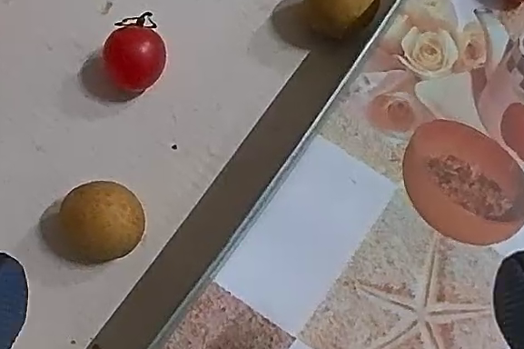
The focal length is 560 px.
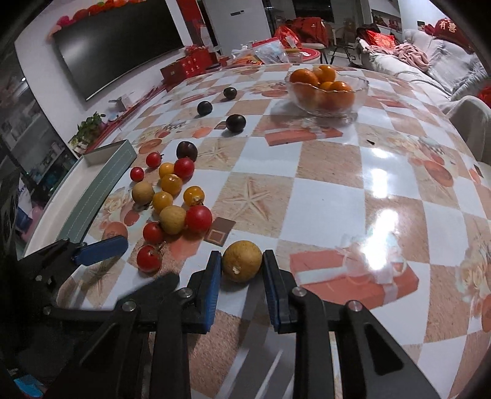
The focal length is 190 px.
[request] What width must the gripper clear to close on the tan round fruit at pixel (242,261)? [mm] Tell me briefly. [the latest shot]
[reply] 24 mm wide.
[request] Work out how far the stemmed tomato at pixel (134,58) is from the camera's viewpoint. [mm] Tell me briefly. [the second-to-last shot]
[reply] The depth is 184 mm.
